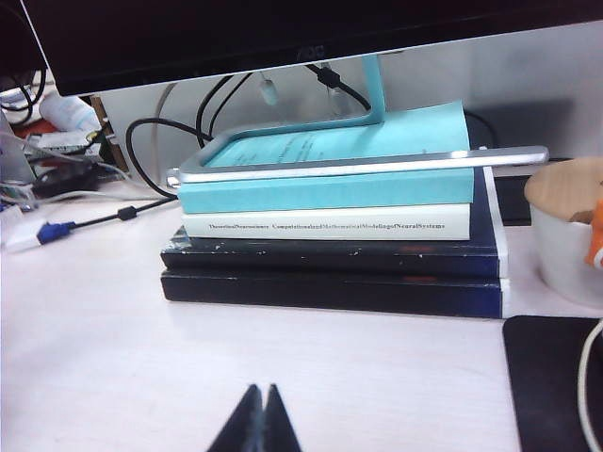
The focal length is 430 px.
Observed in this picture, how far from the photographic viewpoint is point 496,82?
498 mm

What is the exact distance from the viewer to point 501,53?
482 mm

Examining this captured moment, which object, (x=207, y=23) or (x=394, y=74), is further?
(x=394, y=74)

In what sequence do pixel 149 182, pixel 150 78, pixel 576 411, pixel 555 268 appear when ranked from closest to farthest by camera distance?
1. pixel 576 411
2. pixel 555 268
3. pixel 150 78
4. pixel 149 182

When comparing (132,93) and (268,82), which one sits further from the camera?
(132,93)

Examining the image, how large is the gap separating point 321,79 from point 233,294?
0.258 metres

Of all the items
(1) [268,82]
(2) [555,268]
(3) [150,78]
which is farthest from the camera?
(1) [268,82]

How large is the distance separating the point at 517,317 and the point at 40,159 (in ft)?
2.584

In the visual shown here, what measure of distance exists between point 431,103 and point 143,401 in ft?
1.450

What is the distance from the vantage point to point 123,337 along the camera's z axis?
373mm

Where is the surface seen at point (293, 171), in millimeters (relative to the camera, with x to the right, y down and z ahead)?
(-11, -45, 364)

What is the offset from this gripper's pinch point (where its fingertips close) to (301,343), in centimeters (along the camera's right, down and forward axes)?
(0.5, 5.5, 23.7)

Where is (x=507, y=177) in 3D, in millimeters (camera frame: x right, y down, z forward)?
(237, -56, 508)

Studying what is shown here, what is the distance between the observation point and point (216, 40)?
1.233 feet

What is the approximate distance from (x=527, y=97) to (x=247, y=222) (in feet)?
1.180

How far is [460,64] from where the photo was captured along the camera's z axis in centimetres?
49.7

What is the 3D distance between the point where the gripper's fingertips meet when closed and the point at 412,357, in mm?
230

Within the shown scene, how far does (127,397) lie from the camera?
1.029ft

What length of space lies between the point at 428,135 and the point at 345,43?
4.50 inches

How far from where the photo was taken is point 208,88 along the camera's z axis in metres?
0.588

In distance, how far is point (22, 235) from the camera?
572 millimetres

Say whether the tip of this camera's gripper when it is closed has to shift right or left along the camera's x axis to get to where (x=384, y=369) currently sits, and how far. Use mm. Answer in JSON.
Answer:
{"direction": "right", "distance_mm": 63}

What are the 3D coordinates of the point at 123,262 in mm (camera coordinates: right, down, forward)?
(-209, 43, 491)

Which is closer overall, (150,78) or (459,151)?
(459,151)

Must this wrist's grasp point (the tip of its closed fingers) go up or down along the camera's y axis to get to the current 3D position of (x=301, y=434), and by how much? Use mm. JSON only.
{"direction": "down", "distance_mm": 92}

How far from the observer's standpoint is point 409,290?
1.081 ft

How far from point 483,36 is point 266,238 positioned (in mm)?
236
